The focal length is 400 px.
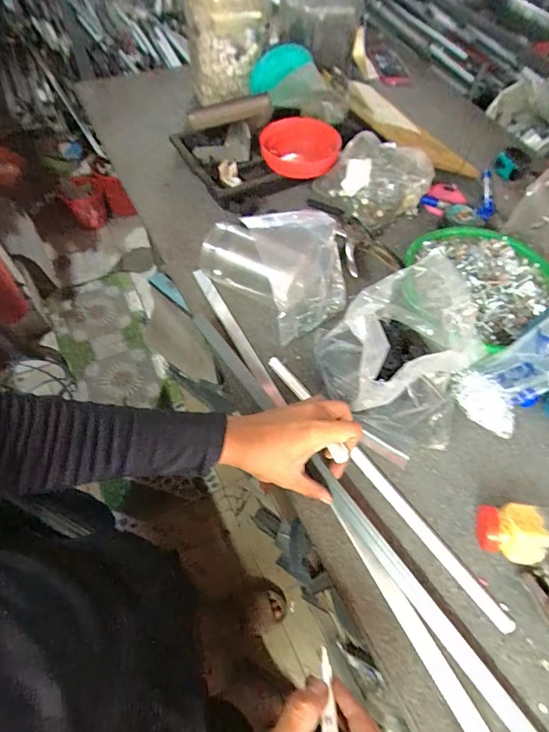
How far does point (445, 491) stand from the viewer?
0.488 m

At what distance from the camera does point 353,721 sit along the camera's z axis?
305 mm

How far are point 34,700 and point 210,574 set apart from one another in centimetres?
133.1

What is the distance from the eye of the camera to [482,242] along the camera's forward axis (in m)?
0.620

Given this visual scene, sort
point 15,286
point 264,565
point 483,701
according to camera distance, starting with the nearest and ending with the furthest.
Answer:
1. point 483,701
2. point 264,565
3. point 15,286

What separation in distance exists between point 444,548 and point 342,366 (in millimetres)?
239

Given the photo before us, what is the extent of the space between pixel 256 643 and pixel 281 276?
1271mm

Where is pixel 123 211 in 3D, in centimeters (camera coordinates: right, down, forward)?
(-95.6, -97.4, 250.6)

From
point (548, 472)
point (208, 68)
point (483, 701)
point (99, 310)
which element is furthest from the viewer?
point (99, 310)

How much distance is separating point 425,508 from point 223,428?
26.3cm

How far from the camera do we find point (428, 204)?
764 millimetres

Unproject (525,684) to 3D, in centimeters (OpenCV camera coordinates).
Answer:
(25.2, 32.0, 39.4)

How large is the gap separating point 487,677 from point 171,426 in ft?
1.334

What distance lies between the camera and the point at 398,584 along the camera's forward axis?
0.428 meters

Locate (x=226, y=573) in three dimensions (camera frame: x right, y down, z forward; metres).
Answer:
(-0.174, 0.757, 1.436)

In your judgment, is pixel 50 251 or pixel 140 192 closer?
pixel 140 192

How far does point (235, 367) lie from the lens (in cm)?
57.2

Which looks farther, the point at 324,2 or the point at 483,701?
the point at 324,2

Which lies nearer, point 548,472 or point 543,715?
point 543,715

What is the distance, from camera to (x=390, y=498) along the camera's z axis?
476mm

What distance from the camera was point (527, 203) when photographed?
2.096 feet

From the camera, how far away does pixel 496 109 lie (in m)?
1.990
